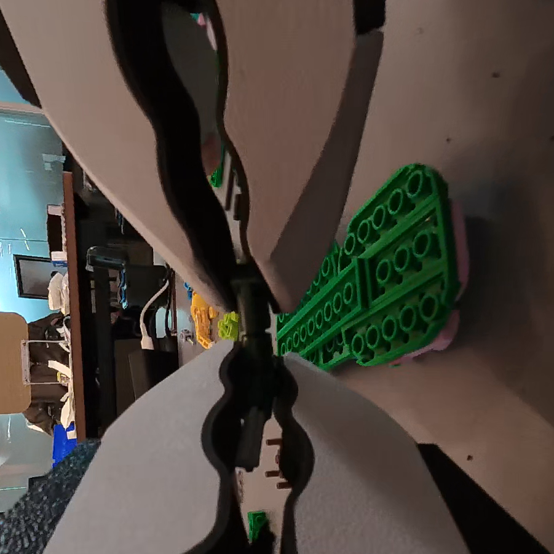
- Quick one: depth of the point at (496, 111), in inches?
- approximately 5.2in
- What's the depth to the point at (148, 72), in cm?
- approximately 10.1cm
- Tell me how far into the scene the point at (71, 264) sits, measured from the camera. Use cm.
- approximately 171.0cm
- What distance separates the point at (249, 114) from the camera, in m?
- approximately 0.094m
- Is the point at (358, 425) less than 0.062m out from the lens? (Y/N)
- N
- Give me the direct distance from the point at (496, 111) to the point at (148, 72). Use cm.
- approximately 8.1cm
